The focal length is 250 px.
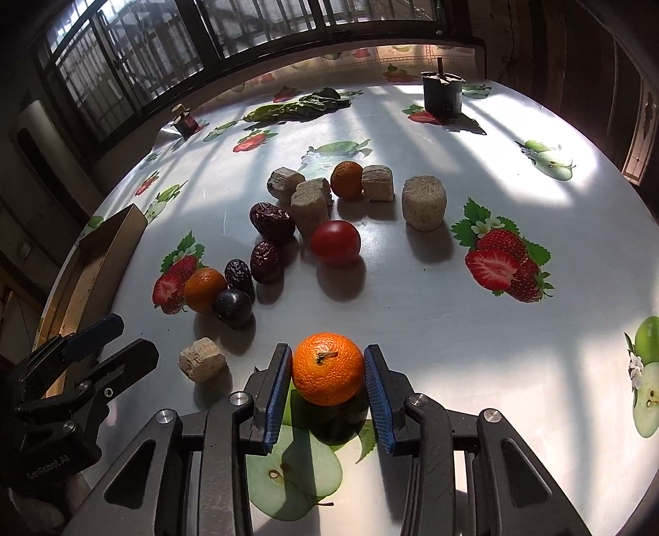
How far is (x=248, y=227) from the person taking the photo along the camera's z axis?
0.699ft

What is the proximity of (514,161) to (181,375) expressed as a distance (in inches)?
14.40

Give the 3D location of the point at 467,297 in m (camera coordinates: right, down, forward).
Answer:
(0.085, 0.008, 0.134)

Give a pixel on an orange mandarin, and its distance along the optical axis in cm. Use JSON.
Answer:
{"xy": [328, 368], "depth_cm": 10.4}

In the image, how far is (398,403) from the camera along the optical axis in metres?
0.075

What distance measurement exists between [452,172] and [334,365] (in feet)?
0.662

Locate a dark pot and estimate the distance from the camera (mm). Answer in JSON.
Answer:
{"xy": [443, 97], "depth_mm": 246}

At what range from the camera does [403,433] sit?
0.214 feet

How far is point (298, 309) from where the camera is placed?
15.7cm

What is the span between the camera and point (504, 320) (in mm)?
119

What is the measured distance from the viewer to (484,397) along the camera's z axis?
4.01 inches

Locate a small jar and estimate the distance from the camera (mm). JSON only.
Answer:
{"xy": [185, 122], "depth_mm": 500}

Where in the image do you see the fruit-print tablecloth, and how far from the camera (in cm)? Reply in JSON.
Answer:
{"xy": [453, 330], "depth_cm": 12.6}

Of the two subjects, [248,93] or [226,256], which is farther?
[248,93]

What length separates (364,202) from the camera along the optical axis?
0.645 feet

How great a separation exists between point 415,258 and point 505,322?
0.071 m

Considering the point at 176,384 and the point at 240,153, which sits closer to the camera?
the point at 176,384

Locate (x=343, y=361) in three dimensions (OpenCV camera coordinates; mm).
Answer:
(8, 34, 107)

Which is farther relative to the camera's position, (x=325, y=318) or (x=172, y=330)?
(x=172, y=330)

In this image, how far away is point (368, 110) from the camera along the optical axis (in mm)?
315

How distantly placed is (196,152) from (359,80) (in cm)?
38.9
